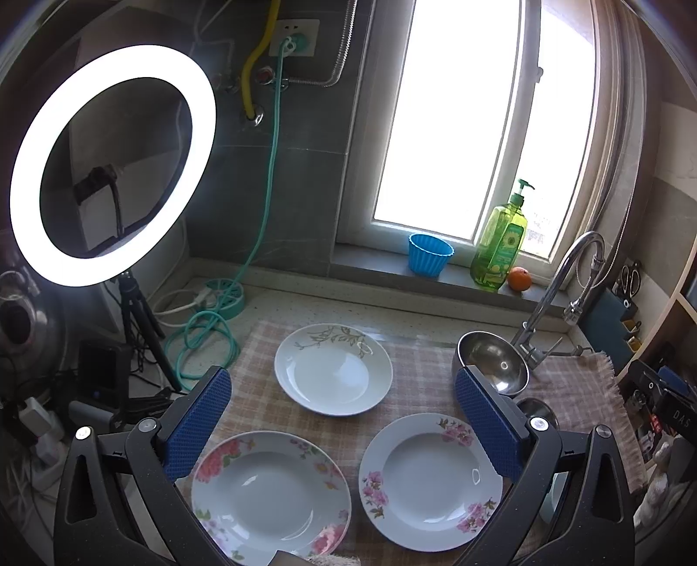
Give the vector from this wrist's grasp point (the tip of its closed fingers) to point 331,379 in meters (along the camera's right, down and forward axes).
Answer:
(-0.018, 0.106, 0.271)

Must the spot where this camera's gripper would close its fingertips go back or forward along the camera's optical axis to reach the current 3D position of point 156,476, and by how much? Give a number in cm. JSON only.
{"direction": "back", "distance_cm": 8.8}

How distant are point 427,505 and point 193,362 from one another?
1.409ft

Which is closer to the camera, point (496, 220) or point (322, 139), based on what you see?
point (322, 139)

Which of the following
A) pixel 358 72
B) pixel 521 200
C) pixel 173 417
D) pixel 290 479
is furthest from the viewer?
pixel 521 200

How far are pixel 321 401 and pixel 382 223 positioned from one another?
468 mm

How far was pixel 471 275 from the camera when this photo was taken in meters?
0.642

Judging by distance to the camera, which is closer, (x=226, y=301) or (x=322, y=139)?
(x=322, y=139)

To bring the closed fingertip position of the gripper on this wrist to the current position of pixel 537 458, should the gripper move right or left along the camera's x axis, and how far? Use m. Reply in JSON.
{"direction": "right", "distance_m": 0.054}

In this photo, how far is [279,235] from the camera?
21.98 inches

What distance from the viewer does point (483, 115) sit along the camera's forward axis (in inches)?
19.28

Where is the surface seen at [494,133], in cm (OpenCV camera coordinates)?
(37.9, -39.1, 51.1)

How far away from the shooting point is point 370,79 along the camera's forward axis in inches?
17.74

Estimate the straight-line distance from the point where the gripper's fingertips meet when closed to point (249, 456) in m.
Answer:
0.241

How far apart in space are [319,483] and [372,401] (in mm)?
140

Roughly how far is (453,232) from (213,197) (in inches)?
24.17

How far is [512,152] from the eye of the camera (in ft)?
1.672

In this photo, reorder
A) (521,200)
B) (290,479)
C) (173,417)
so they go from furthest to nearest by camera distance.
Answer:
1. (521,200)
2. (290,479)
3. (173,417)

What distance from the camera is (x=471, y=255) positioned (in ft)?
2.204

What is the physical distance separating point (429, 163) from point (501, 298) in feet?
1.271

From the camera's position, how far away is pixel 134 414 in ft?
0.754

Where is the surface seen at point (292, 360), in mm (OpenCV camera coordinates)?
(-81, 112, 408)

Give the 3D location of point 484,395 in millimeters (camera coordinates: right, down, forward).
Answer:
(52, 39, 83)

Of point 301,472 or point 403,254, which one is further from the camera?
point 403,254

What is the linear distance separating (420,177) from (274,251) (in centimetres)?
39.9

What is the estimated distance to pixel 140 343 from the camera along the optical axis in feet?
1.075

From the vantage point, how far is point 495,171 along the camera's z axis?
1.826ft
